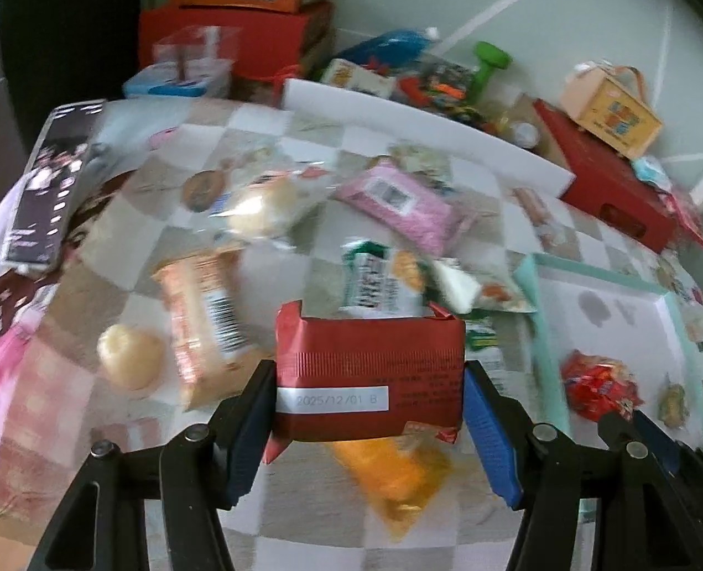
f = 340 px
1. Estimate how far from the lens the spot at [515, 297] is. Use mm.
Around 250 millimetres.
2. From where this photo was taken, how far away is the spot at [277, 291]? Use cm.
23.9 centimetres, roughly.
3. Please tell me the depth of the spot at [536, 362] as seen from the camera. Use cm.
Roughly 25.0 centimetres from the viewpoint.
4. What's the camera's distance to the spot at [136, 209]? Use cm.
The camera is 23.6 centimetres from the spot at [136, 209].
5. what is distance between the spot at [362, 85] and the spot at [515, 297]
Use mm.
My estimate is 384 millimetres.
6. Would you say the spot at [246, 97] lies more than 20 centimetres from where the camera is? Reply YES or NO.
YES
